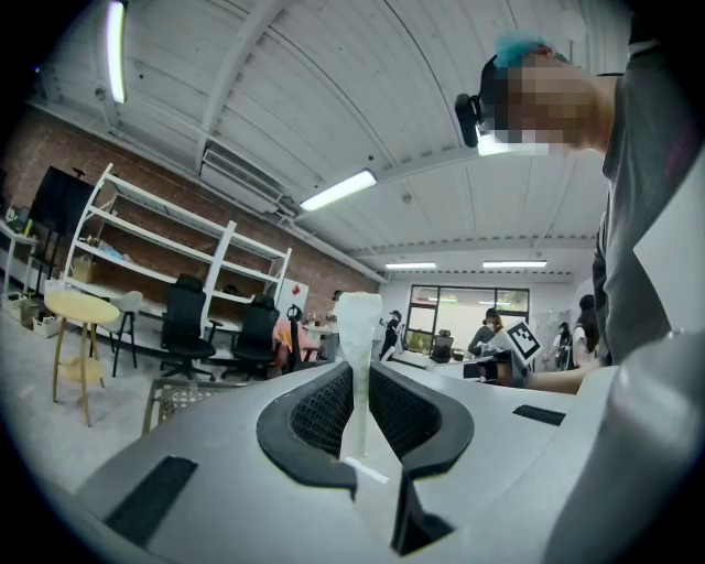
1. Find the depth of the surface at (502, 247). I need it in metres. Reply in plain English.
From where the picture was taken, the surface at (502, 247) is about 2.240 metres away.
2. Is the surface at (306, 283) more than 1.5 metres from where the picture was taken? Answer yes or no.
yes
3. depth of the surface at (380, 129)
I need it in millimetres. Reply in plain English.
From the viewpoint of this photo, the surface at (380, 129) is 1233 millimetres away.
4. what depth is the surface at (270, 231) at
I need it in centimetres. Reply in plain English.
From where the picture was taken, the surface at (270, 231) is about 285.6 centimetres away.
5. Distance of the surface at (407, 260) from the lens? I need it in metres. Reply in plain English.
From where the picture was taken, the surface at (407, 260) is about 4.311 metres away.
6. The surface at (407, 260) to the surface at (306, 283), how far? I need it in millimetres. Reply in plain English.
Going straight from the surface at (407, 260) to the surface at (306, 283) covers 2612 millimetres.
